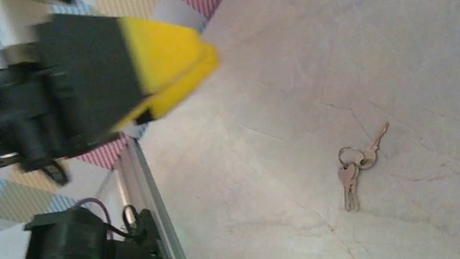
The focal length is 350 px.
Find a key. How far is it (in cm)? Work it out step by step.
Pixel: (347, 173)
Edges: (348, 164), (348, 211)
Size in the image = 211 - 164 = 47 px
True size: about 3.7 cm
Depth = focal length * true size / size in the image = 350 * 3.7 / 47 = 27.6 cm
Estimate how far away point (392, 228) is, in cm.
23.6
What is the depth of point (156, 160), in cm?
55.8
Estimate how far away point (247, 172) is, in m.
0.374
